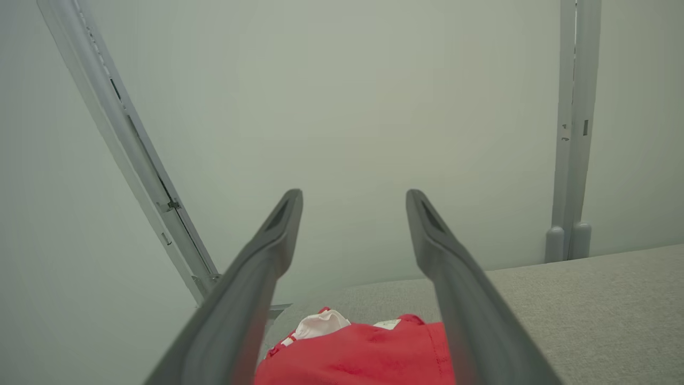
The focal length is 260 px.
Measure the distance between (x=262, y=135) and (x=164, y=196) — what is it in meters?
0.314

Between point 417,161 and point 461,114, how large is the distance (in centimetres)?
13.6

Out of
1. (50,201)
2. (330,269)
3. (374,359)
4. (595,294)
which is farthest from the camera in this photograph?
(330,269)

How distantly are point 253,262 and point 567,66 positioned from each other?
27.15 inches

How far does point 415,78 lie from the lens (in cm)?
54.2

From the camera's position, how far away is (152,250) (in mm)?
575

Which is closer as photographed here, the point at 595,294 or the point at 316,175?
the point at 595,294

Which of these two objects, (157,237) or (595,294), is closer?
(595,294)

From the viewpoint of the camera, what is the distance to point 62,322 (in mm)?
386

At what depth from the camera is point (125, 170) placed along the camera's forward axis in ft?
1.796

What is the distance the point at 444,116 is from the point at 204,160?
1.930 feet

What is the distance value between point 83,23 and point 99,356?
0.665 metres

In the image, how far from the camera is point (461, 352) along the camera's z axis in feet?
0.206

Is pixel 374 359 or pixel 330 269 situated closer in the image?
pixel 374 359

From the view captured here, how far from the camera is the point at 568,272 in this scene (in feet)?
1.230

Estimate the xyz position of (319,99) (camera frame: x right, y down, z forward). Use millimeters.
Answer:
(-50, -190, 578)

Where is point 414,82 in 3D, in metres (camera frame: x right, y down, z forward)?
(0.153, -0.216, 0.544)

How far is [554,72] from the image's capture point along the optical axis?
509 mm

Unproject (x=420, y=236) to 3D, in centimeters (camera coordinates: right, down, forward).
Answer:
(2.7, 1.7, 8.8)

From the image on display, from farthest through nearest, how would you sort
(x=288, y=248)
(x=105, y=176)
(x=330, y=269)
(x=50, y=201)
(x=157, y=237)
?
(x=330, y=269)
(x=157, y=237)
(x=105, y=176)
(x=50, y=201)
(x=288, y=248)

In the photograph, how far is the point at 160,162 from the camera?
2.210 feet

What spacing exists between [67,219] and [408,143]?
66.2 centimetres

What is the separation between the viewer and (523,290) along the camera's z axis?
0.361 meters
